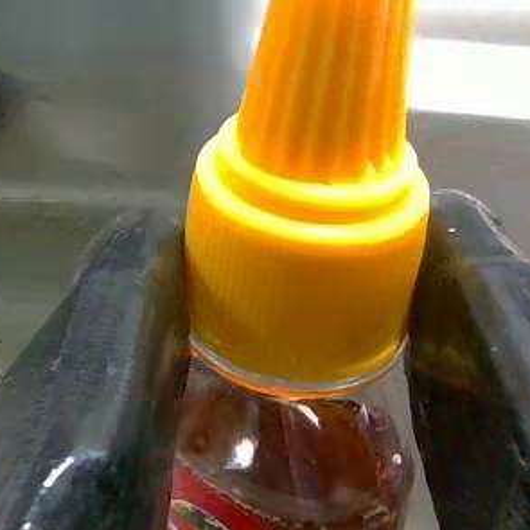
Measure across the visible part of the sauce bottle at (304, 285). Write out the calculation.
Actual size ~ 2.6 cm
Edge pixels: (185, 277), (409, 293)
Apparent size = sqrt((409 - 185)**2 + (293 - 277)**2) = 225 px
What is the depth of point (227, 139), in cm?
7.8
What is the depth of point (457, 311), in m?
0.074
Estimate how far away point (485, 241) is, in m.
0.078
